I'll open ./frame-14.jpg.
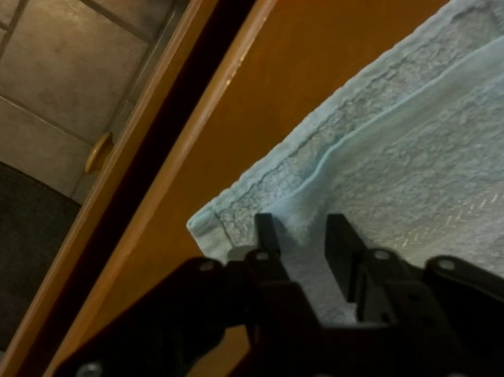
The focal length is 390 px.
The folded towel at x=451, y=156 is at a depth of 18.2 cm.
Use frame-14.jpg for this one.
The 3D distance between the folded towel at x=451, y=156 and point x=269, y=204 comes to 8.6 cm.
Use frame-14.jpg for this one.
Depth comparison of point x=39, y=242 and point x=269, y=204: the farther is point x=39, y=242.
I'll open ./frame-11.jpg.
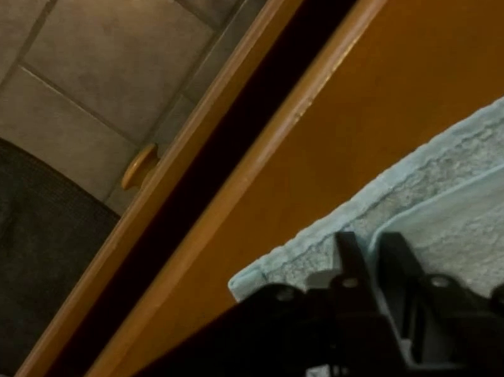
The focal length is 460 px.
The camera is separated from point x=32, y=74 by 107.3 cm.
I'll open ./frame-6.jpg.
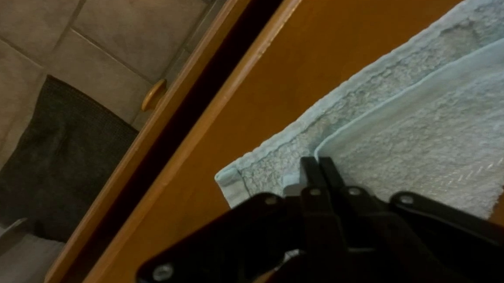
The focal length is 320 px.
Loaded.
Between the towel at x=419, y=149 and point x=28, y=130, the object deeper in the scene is point x=28, y=130.
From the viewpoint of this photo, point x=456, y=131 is 17.8 cm away.
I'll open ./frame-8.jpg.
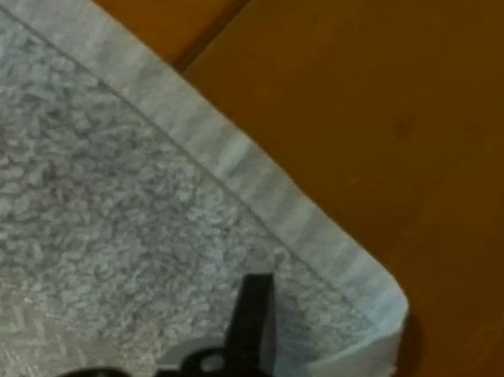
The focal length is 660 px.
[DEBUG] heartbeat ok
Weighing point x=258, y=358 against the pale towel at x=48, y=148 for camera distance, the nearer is point x=258, y=358.
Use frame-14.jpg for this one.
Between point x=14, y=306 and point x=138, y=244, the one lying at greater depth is point x=14, y=306.
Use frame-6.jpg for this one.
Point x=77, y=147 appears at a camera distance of 117.8 cm.
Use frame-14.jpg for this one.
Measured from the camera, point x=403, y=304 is 9.6 cm away.
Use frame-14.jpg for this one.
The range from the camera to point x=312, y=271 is 19.2 cm.
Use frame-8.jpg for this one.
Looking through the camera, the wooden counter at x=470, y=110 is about 17.7 cm away.
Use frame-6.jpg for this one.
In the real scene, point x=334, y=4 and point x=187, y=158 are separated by 11.8 cm, point to point.
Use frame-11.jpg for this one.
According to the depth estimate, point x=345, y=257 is 14.5 cm from the camera.
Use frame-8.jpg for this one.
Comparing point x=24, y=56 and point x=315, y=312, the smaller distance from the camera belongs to point x=24, y=56.
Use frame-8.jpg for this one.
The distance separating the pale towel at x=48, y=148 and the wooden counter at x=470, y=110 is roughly 10.8 cm.
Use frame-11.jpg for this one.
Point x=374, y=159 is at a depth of 17.4 cm.
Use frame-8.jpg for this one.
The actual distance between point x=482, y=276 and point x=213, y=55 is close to 9.9 cm.
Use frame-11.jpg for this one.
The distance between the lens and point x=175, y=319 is 19.6 cm.
